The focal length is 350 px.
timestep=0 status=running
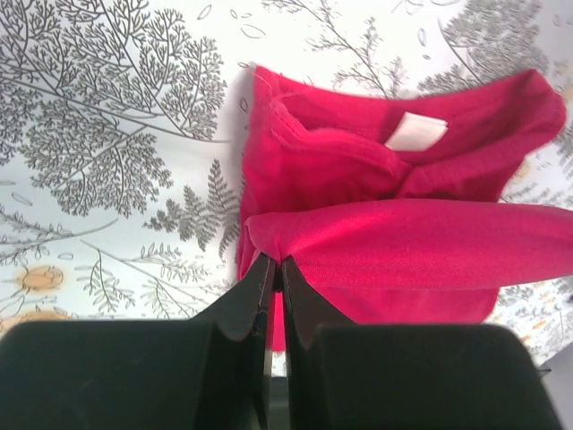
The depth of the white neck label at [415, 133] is 7.4 inches.
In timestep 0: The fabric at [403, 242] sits 6.3 inches from the camera.
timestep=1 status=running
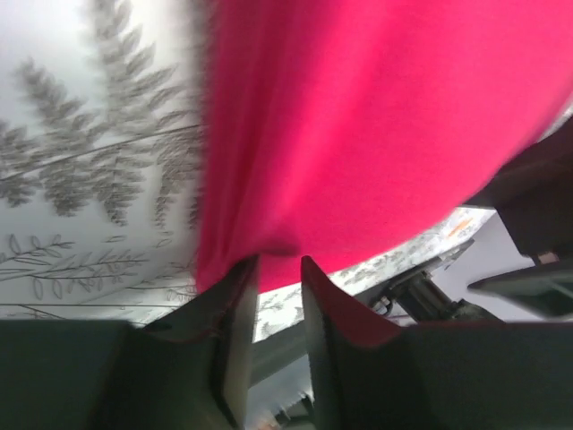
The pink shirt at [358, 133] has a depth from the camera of 4.7 inches.
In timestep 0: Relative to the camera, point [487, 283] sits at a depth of 6.7 inches.
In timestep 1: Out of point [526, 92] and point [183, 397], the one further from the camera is point [526, 92].
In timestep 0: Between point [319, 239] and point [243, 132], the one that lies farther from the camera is point [243, 132].
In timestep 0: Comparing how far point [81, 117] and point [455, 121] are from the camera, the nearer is point [81, 117].
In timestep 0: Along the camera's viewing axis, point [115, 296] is 8.4 inches out.
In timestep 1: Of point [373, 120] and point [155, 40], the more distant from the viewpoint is point [373, 120].
